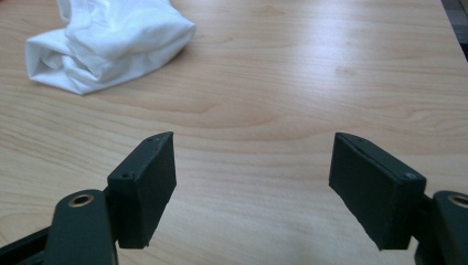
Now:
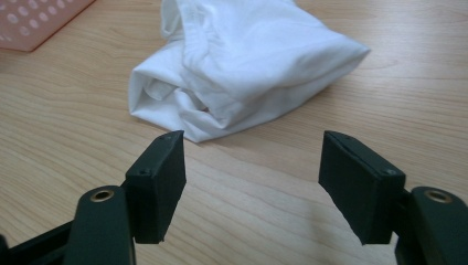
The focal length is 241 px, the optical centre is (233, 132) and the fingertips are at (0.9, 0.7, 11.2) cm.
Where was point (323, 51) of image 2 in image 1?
[163, 24]
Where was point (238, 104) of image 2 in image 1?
[108, 63]
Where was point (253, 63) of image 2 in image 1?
[115, 33]
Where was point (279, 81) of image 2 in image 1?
[130, 43]
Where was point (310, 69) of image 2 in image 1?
[156, 37]
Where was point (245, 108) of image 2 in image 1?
[114, 66]
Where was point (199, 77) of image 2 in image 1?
[78, 44]
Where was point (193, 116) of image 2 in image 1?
[76, 74]
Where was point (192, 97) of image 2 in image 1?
[76, 60]
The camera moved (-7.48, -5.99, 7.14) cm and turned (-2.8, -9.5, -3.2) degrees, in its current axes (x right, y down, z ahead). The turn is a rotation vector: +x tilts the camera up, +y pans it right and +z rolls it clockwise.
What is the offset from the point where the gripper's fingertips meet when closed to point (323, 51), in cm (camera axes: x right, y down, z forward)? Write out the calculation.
In image 1: (163, 24)
Lens distortion: small
Corrected for the turn = (163, 24) rotated by (2.8, 9.5, 3.2) degrees = (210, 11)
Disparity in x = 210 - 323 = -113 px
Pixels from centre = 210 - 233 = -23 px
Depth = (focal length * move right - pixels from centre * move ahead) / disparity = (241 * (-7.48) - (-23) * 7.14) / (-113) = (-1802.68 - (-164.22)) / (-113) = -1638.46 / (-113) = 14.5 cm
Right of the camera = (x - centre x) * depth / focal length = (323 - 233) * 14.5 / 241 = 5.4 cm
Down from the camera = (y - centre y) * depth / focal length = (51 - 132) * 14.5 / 241 = -4.9 cm
From the fingertips = (right, down, depth) - fingertips = (5.4, -4.9, 14.5) - (0.9, 0.7, 11.2) = (4.5, -5.6, 3.3) cm
Would the fingertips close on that exact spot? no
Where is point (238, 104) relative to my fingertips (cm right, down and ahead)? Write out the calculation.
In image 1: (108, 63)
Lens distortion: small
Corrected for the turn = (108, 63) rotated by (2.8, 9.5, 3.2) degrees = (158, 50)
Disparity in x = 158 - 238 = -80 px
Pixels from centre = 158 - 233 = -75 px
Depth = (focal length * move right - pixels from centre * move ahead) / disparity = (241 * (-7.48) - (-75) * 7.14) / (-80) = (-1802.68 - (-535.5)) / (-80) = -1267.18 / (-80) = 15.8 cm
Right of the camera = (x - centre x) * depth / focal length = (238 - 233) * 15.8 / 241 = 0.3 cm
Down from the camera = (y - centre y) * depth / focal length = (104 - 132) * 15.8 / 241 = -1.8 cm
From the fingertips = (right, down, depth) - fingertips = (0.3, -1.8, 15.8) - (0.9, 0.7, 11.2) = (-0.6, -2.5, 4.6) cm
Would the fingertips close on that exact spot? no
